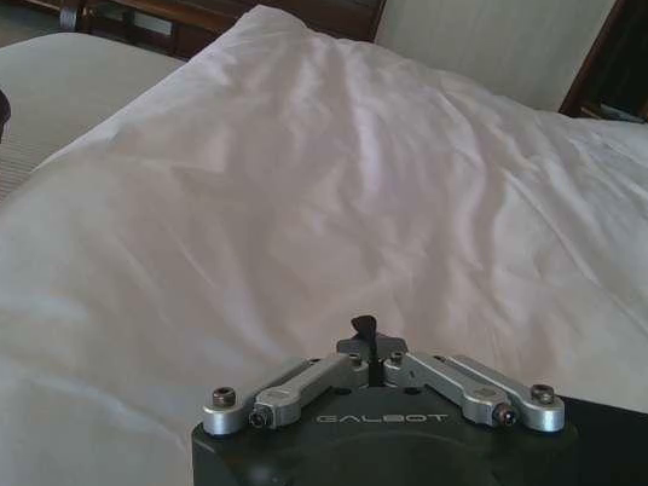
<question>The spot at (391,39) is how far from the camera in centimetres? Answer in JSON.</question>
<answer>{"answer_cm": 323.5}</answer>
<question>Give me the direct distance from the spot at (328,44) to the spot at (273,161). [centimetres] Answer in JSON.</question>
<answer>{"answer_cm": 88.6}</answer>
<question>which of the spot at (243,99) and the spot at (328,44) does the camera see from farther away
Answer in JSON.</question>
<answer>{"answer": "spot at (328,44)"}</answer>
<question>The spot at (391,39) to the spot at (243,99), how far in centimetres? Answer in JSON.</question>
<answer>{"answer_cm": 299.5}</answer>
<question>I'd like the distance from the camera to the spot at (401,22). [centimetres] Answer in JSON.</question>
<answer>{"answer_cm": 318.0}</answer>
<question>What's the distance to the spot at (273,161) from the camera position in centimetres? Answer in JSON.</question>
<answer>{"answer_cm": 45.7}</answer>
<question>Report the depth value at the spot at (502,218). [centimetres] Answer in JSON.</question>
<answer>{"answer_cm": 52.4}</answer>
